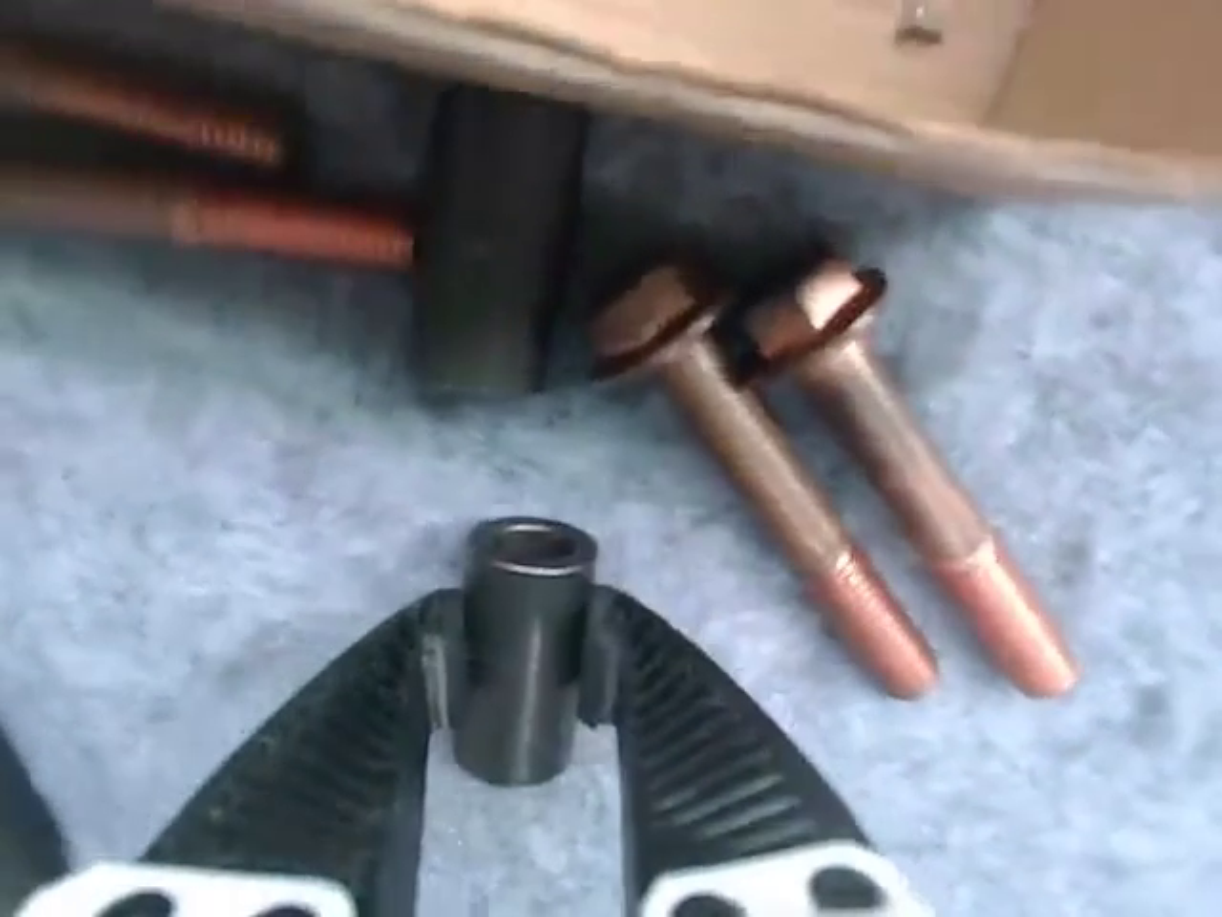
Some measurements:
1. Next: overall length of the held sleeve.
The longest side of the held sleeve is approximately 3.6cm.
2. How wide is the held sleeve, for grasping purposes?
The breadth of the held sleeve is about 1.5cm.
